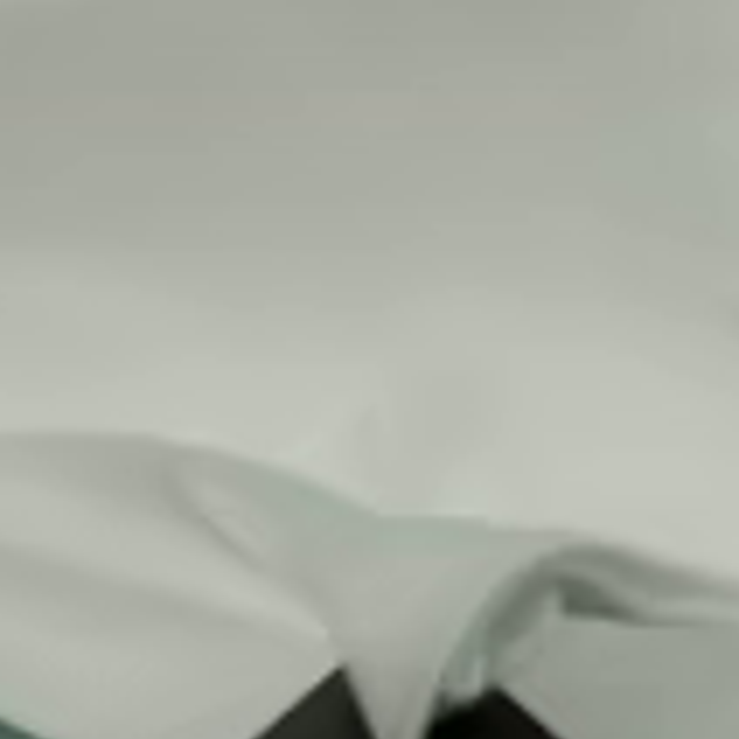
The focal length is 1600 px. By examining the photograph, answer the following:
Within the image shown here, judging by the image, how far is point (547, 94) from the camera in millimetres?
274

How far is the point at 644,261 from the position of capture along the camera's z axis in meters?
0.269

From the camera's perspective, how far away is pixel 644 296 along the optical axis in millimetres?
270

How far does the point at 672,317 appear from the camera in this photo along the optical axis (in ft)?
0.878

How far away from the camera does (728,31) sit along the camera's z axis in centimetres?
25.4

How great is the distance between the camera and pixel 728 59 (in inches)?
10.06

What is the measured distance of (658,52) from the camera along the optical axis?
0.860 ft

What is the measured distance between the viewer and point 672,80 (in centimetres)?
26.2

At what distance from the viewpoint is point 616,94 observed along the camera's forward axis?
10.53 inches
